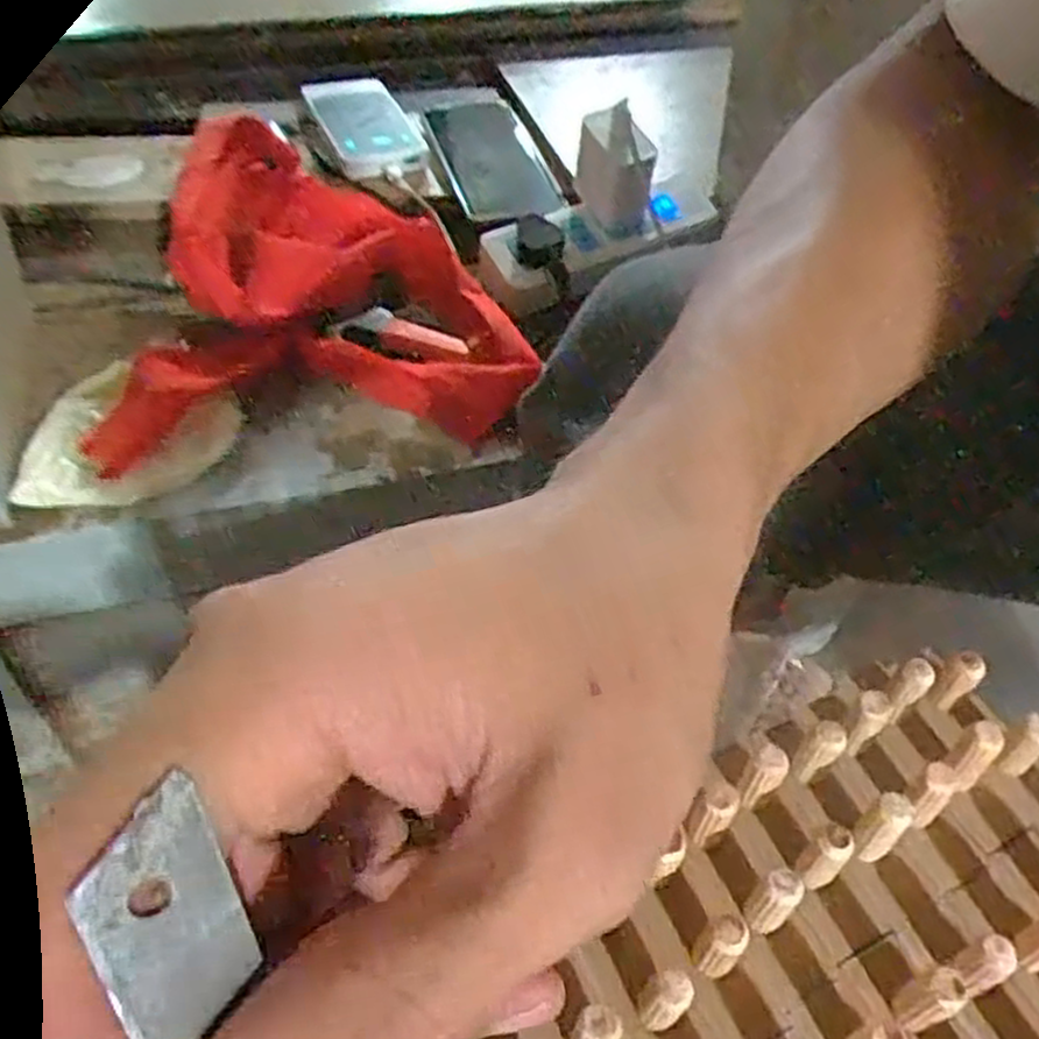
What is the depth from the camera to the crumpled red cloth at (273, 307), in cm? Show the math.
Opposite edges: (132, 365), (542, 365)
Real span across the view ≈ 26.4 cm
Span in pixels = 542 - 132 = 410 px
Focal length ≈ 890 px
Depth = focal length * real span / span in pixels = 890 * 26.4 / 410 = 57.3 cm
